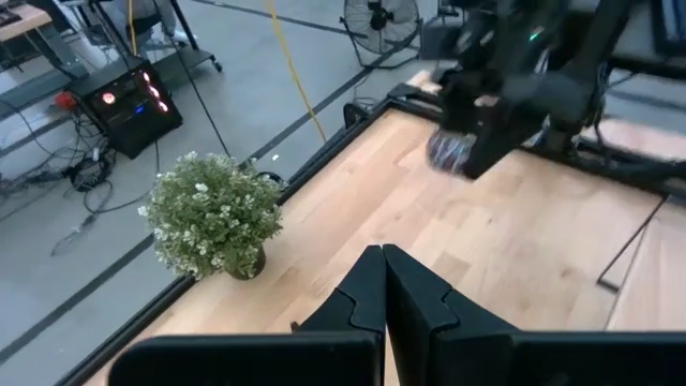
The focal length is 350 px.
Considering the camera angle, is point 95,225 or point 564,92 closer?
point 564,92

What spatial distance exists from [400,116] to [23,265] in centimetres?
206.3

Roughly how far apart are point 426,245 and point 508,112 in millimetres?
321

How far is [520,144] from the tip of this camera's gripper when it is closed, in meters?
0.26

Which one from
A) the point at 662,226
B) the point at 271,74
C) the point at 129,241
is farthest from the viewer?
the point at 271,74

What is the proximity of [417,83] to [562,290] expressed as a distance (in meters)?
0.58

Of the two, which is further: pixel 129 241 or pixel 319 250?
pixel 129 241

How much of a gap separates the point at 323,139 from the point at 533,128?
6.282 ft

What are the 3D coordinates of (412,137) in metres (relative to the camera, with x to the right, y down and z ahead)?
(0.143, -0.127, 0.750)

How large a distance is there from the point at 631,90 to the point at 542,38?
252.3 centimetres

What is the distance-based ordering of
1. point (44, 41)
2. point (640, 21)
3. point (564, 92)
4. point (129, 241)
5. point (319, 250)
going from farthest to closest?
point (44, 41), point (129, 241), point (640, 21), point (319, 250), point (564, 92)

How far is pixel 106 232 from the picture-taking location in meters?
1.81

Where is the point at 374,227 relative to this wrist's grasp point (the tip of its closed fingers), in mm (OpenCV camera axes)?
(40, 36, 495)

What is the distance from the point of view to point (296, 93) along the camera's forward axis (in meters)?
2.55

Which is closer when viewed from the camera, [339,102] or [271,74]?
[339,102]

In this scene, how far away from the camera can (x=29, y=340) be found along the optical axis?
1.46 metres

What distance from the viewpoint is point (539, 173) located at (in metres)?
0.64

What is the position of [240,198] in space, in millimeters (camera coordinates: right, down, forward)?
(-135, 3, 444)

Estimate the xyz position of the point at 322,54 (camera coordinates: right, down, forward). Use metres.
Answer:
(-0.202, -1.205, 2.933)

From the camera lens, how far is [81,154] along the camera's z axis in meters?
2.23

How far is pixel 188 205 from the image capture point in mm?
421

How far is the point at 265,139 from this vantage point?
222.2 cm

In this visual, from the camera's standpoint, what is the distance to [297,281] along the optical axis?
55.5 centimetres

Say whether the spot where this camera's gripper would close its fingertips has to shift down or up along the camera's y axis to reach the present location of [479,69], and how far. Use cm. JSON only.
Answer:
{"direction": "up", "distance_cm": 13.5}

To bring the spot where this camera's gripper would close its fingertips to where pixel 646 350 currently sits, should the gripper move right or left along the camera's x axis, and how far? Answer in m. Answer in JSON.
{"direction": "right", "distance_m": 0.020}

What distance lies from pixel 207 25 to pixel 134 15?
48.10 inches

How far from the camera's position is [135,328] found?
1.715ft
